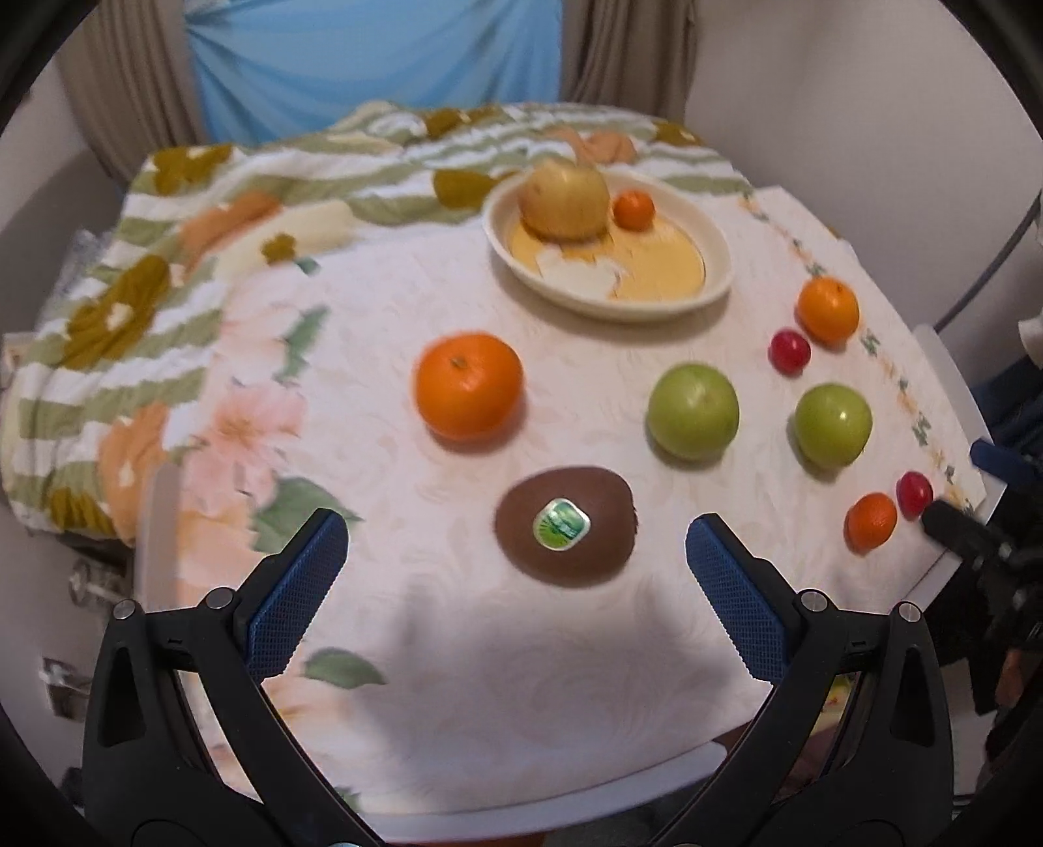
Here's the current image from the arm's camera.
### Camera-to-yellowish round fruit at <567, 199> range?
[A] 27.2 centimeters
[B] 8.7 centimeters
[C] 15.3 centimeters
A

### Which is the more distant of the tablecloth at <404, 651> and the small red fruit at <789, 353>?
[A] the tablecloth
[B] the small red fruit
B

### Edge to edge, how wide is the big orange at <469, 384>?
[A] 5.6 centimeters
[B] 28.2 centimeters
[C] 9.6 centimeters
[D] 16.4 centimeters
A

